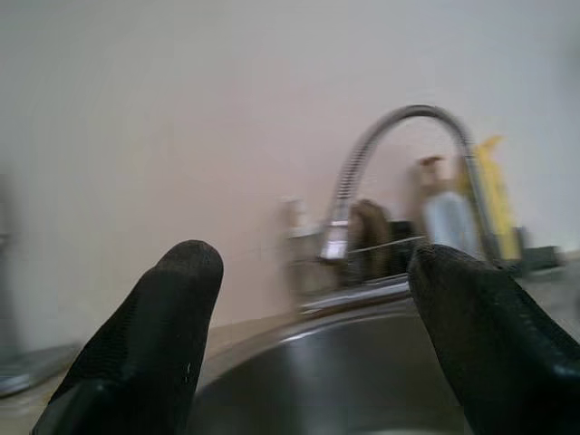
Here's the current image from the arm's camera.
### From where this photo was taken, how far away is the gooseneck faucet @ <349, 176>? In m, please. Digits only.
0.390

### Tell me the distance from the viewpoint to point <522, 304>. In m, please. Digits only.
0.065

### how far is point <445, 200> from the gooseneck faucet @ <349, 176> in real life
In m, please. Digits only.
0.181

